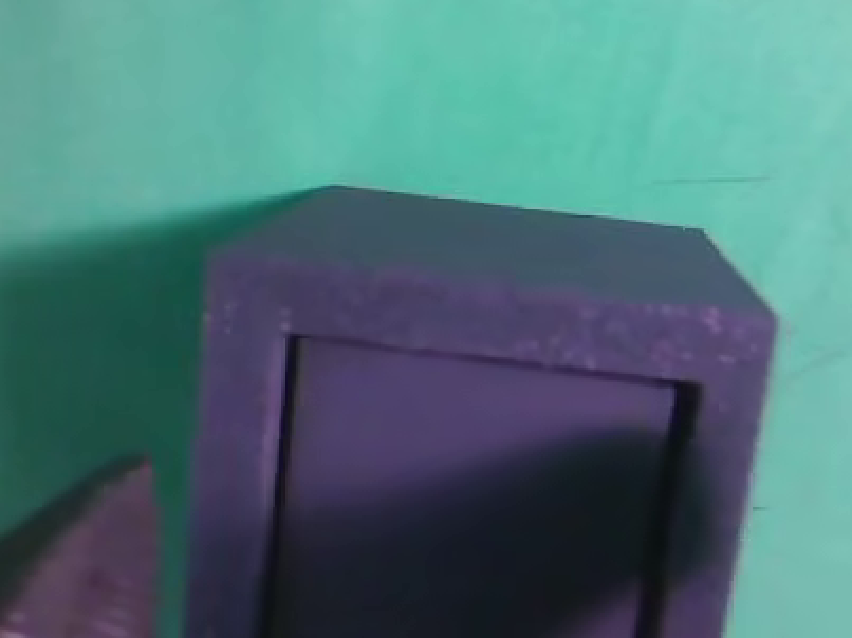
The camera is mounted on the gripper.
Any cube block in view?
Answer:
Yes.
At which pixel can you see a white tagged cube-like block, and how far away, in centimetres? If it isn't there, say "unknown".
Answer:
unknown
